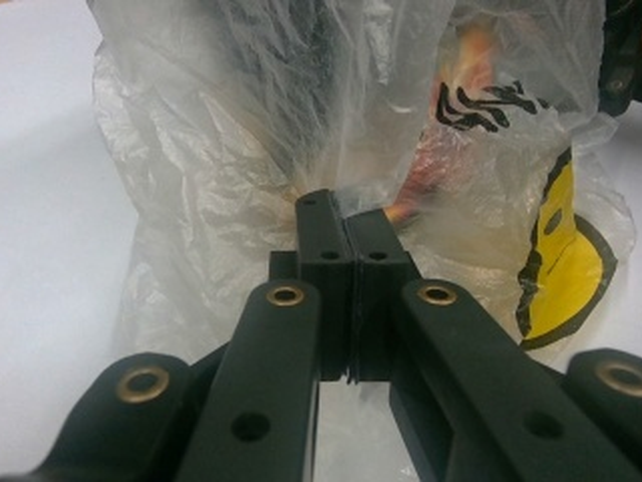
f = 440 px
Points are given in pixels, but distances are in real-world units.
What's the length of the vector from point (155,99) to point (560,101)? around 14.0 cm
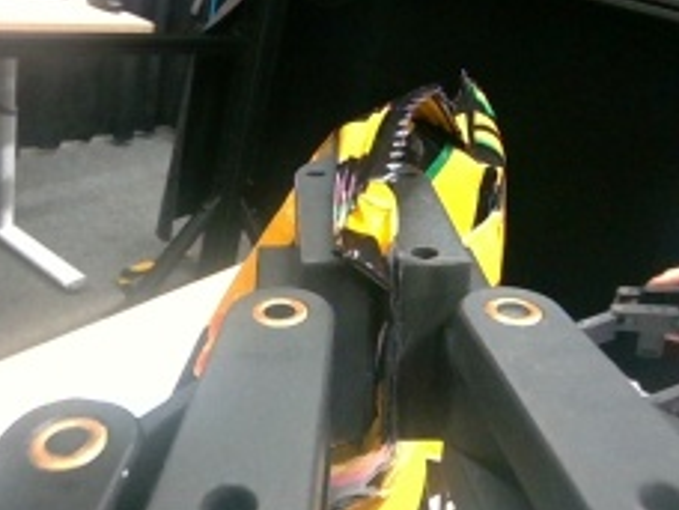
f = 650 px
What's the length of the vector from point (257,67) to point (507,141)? around 64.8 cm
